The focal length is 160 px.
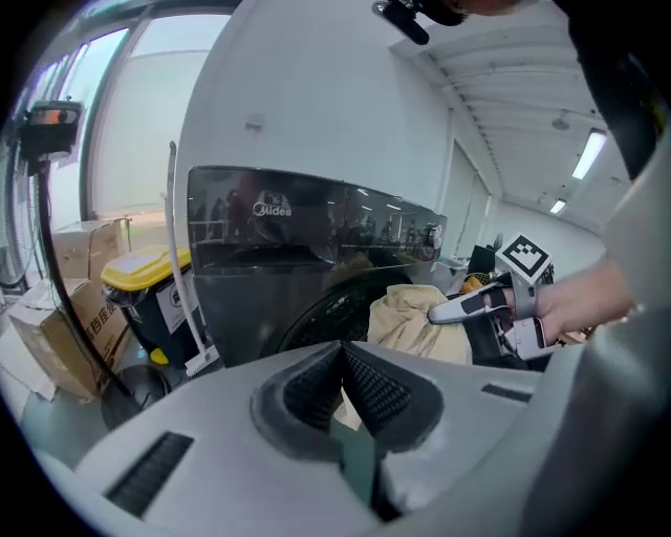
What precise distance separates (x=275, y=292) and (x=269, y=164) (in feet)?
2.697

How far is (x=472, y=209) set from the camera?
262.5 centimetres

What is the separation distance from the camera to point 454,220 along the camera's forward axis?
229.5cm

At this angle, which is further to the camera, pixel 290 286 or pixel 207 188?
pixel 290 286

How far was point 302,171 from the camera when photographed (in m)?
0.832

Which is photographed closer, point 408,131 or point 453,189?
point 408,131

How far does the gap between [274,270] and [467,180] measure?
3.399 m

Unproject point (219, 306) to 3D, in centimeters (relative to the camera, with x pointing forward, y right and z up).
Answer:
(19.0, -16.7, -5.9)

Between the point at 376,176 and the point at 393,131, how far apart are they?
0.430 metres

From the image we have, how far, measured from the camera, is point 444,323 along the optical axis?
0.187 metres

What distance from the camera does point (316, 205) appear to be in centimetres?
20.2

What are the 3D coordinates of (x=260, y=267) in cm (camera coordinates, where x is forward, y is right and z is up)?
(19.7, -10.2, -0.4)

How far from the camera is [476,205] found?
2.709 metres

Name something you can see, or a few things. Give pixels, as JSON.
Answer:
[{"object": "bin", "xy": [158, 299]}]

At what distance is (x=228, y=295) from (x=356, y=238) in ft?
0.683

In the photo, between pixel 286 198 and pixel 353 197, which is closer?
pixel 286 198

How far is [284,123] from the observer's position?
670mm

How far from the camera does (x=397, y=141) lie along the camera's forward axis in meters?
1.056
